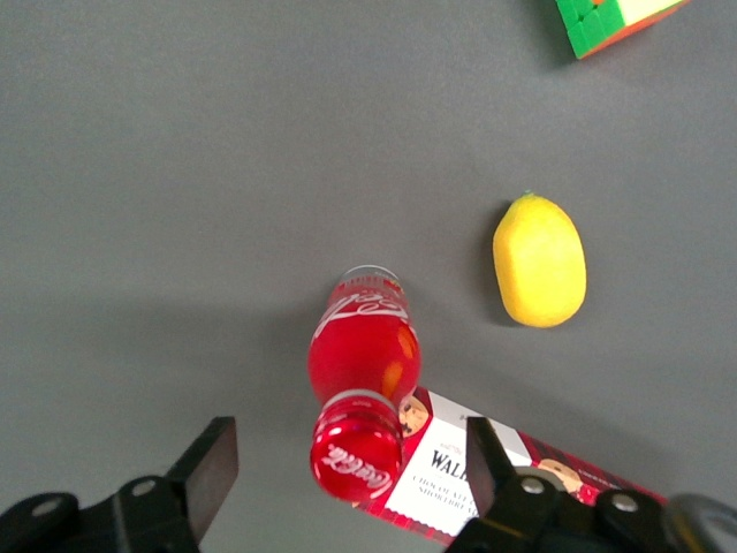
Which sideways move, left or right, gets the gripper away from the red cookie box at (440, 470)?
A: left
B: right

A

If the gripper moves 0.06 meters forward, will its fingertips overshoot the red cookie box at (440, 470)?
A: No
B: Yes

A

To land on the coke bottle, should the red cap at (356, 459) move up or down on screen?
A: down
B: up

B

